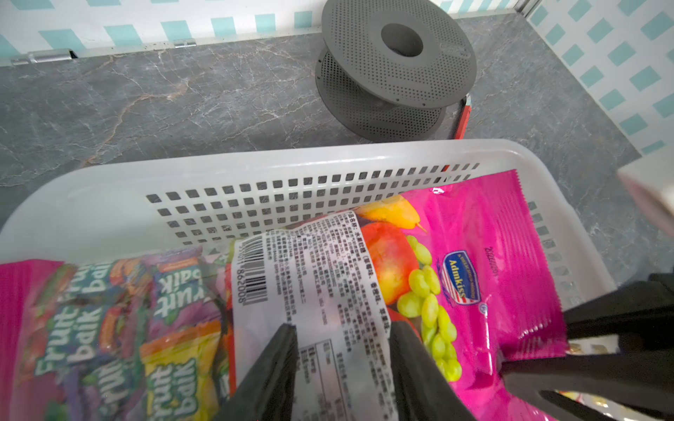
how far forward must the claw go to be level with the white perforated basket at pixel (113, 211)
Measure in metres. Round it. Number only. 0.05
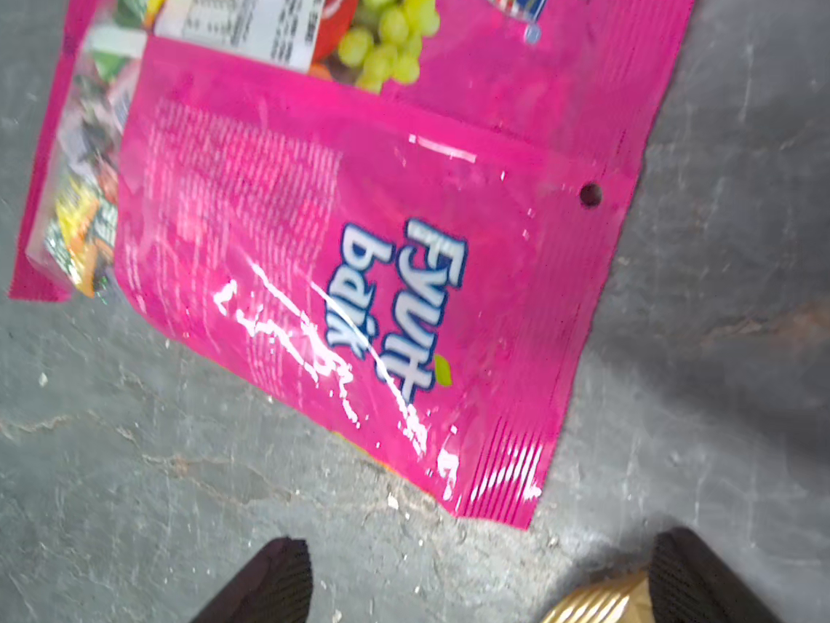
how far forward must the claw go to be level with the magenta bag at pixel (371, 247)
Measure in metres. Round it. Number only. 0.09
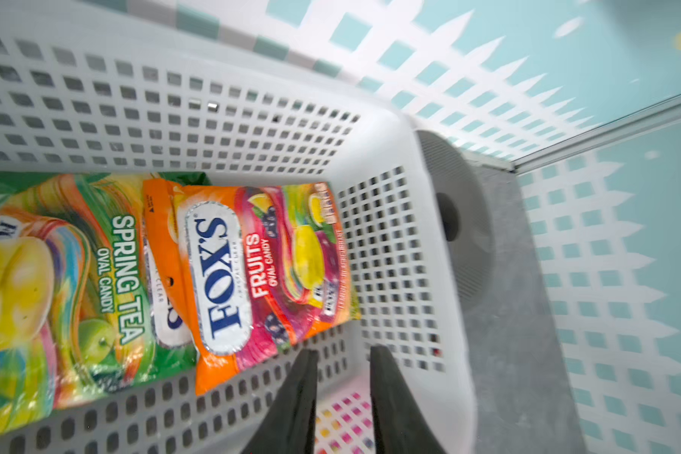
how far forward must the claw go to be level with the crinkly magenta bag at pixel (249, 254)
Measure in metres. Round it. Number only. 0.10
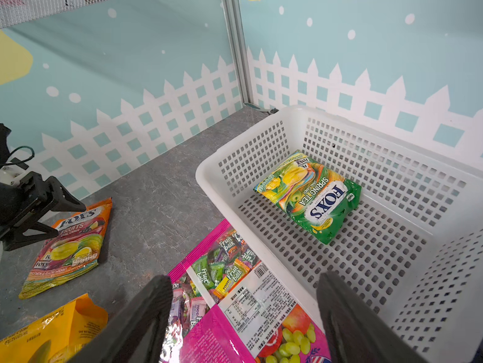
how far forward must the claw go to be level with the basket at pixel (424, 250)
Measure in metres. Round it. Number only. 0.16
